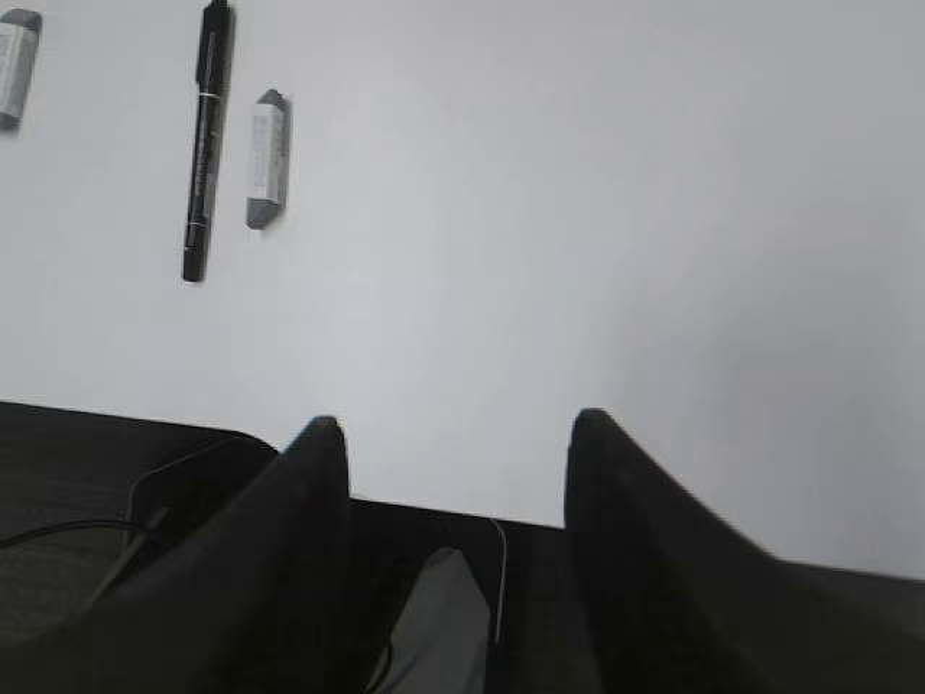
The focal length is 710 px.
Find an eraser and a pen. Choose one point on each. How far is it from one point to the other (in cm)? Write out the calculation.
Eraser: at (268, 165), depth ≈ 33.0 cm
Pen: at (210, 122), depth ≈ 34.1 cm
Difference across the image ≈ 3.8 cm
Depth difference = 34.1 − 33.0 = 1.1 cm
Straight-line distance = √(difference across the image² + depth difference²) = √(3.8² + 1.1²) = 4.0 cm
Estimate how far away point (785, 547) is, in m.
0.31
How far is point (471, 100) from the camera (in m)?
0.33
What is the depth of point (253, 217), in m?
0.33
